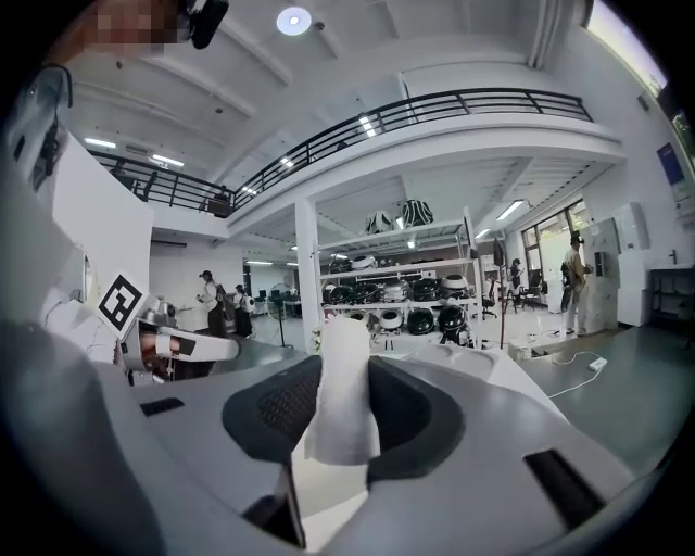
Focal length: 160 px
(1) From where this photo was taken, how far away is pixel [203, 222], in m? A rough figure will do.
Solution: 2.9 m.
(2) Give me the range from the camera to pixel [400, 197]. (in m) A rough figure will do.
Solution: 2.9 m.
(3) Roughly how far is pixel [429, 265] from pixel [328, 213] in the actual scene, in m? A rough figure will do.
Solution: 2.6 m.
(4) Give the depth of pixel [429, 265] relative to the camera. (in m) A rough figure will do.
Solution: 1.6 m.
